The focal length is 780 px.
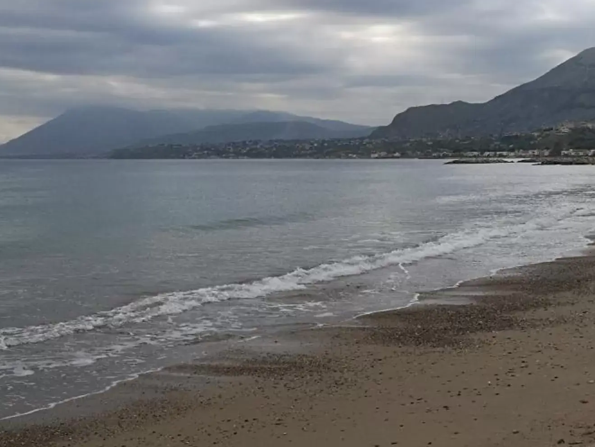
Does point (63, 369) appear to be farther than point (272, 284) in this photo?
No

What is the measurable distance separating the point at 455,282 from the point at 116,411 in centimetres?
1303

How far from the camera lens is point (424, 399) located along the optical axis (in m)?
10.4

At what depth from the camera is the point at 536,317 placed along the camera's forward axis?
16131mm

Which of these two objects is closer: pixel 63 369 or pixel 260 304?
pixel 63 369

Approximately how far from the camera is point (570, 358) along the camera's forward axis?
40.4ft

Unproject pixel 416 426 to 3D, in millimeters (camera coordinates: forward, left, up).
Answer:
(9298, -1364, -2366)

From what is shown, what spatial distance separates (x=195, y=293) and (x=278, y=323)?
418 cm

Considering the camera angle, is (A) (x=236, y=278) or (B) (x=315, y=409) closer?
(B) (x=315, y=409)

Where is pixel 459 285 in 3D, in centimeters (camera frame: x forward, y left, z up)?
(2096, -420, -163)

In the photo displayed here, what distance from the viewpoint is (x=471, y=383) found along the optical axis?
11.1 m

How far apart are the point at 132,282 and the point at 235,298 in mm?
3879

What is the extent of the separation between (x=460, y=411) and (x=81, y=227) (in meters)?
30.8

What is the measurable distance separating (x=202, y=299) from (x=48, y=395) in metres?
7.93

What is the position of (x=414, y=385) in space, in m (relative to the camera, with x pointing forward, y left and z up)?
(11.17, -1.62, -2.28)

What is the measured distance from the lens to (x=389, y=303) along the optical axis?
60.9 feet

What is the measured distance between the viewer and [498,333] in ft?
48.4

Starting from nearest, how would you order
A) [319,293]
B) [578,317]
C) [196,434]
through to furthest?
[196,434] → [578,317] → [319,293]

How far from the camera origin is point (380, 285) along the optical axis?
69.9 feet

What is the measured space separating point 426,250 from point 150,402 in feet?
64.4

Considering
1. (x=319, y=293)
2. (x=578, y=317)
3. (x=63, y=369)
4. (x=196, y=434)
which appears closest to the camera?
(x=196, y=434)

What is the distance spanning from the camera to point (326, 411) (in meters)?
10.1

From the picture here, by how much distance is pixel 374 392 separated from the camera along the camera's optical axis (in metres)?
10.9
